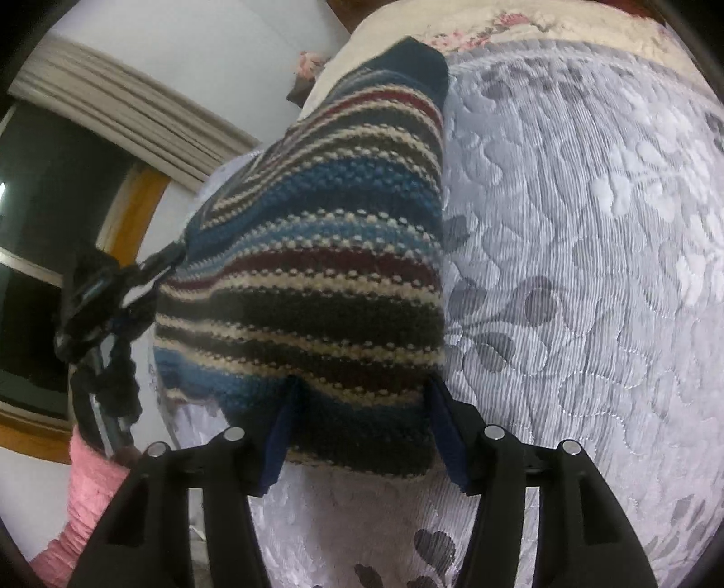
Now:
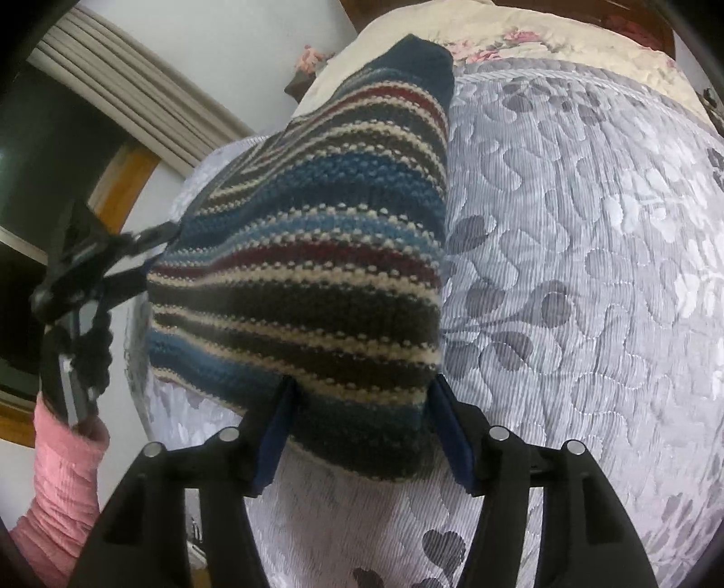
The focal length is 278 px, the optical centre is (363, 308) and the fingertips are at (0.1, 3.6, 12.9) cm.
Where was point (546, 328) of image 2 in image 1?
[530, 327]
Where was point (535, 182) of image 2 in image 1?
[516, 172]
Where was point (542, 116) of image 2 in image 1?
[522, 100]
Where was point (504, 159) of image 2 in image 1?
[484, 153]
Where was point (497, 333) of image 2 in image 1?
[479, 335]
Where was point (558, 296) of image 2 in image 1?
[542, 292]
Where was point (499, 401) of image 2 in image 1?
[483, 404]
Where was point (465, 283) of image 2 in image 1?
[449, 285]
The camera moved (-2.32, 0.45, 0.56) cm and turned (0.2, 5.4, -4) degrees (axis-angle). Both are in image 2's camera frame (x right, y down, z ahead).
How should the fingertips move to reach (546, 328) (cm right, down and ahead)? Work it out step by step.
Same point in image 1: (530, 327)
Lens distortion: too large to triangulate
Estimated depth ~ 11.4 cm
Right of the camera ~ 9.0 cm
Down from the camera ~ 1.0 cm
From the fingertips = (right, down, depth) - fingertips = (9.0, 1.0, 11.4) - (0.1, 3.6, 12.9) = (8.9, -2.6, -1.5) cm
If I closed now, would that point be between the fingertips? no
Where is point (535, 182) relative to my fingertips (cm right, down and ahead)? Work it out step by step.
Same point in image 1: (516, 172)
Lens distortion: too large to triangulate
Estimated depth ~ 13.4 cm
Right of the camera ~ 10.6 cm
Down from the camera ~ -7.8 cm
From the fingertips = (right, down, depth) - fingertips = (10.6, -7.8, 13.4) - (0.1, 3.6, 12.9) = (10.5, -11.4, 0.5) cm
If I closed now, would that point be between the fingertips? no
